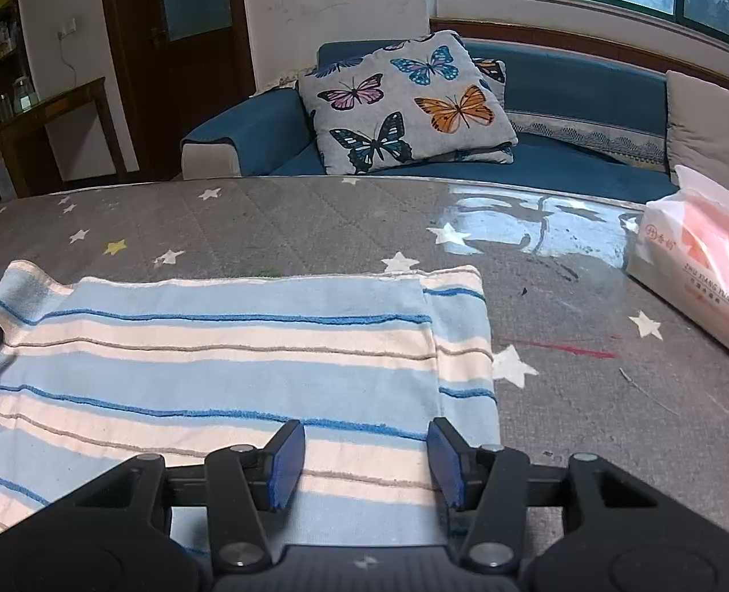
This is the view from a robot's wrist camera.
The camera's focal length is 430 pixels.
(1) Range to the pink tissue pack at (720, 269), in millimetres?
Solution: Around 183 mm.
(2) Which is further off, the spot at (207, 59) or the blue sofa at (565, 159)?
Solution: The spot at (207, 59).
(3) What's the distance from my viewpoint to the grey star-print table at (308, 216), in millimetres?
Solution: I'd estimate 331 mm.
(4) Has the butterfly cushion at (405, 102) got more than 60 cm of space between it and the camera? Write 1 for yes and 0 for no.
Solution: 1
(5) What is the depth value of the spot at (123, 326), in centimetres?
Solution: That's 23.6 cm.
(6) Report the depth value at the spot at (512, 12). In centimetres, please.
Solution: Approximately 167.0 cm.
